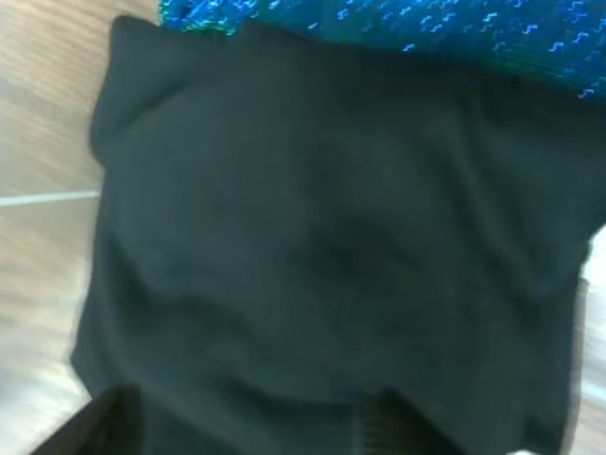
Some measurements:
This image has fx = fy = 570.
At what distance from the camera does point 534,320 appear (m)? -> around 0.194m
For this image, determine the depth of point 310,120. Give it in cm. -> around 17.9cm
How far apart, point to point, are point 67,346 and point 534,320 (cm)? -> around 22.5cm
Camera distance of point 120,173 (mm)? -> around 199mm
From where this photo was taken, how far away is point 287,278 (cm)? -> around 19.2cm
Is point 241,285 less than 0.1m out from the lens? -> no
